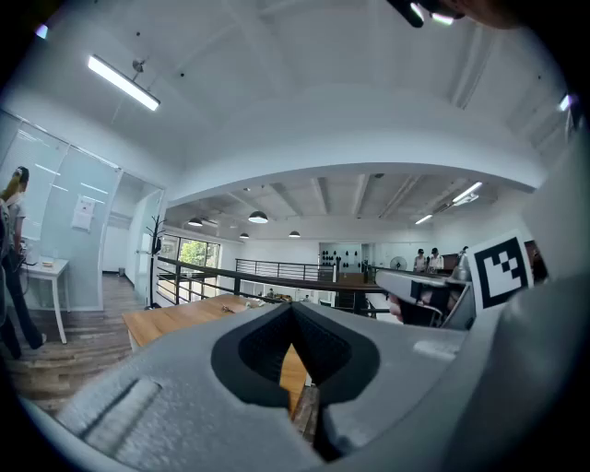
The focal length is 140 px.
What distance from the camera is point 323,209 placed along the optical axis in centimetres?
633.0

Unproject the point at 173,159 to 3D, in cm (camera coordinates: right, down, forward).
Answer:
(-260.8, -161.9, 229.2)

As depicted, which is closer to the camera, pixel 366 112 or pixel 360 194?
pixel 366 112

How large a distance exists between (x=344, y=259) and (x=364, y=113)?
667.6 centimetres

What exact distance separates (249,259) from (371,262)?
6.883 m

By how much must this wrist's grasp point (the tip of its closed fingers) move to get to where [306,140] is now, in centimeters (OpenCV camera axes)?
(16.4, -120.9, 142.8)

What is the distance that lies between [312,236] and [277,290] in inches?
145.62

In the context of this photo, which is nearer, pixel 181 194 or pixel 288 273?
pixel 181 194

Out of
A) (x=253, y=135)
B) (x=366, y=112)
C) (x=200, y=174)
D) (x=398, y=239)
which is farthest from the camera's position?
(x=398, y=239)

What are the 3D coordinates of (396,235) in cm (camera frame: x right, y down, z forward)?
(531.1, 10.5, 614.1)

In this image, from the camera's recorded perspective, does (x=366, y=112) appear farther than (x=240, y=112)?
No

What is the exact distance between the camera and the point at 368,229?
21.675ft

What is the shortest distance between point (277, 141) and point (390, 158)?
140.1cm

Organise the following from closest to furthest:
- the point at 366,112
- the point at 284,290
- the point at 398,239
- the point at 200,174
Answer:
1. the point at 366,112
2. the point at 200,174
3. the point at 398,239
4. the point at 284,290

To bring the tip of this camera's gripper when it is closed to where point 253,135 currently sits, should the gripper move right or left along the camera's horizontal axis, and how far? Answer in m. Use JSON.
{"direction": "left", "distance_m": 0.638}

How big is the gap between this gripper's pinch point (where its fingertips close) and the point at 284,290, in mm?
8051

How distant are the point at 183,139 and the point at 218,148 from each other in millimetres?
1236

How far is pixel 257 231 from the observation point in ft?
26.342

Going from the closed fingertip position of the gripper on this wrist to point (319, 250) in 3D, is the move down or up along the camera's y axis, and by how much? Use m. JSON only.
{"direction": "down", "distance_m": 0.834}

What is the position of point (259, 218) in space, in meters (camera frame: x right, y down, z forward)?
(-0.854, -0.400, 3.520)

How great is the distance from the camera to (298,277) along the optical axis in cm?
738.1

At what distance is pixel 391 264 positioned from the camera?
6178mm

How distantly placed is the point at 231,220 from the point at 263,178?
5.916m

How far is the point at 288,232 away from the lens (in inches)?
299.74

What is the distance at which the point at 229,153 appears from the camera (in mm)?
1993

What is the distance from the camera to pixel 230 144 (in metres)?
2.043

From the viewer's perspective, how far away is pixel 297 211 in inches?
257.57
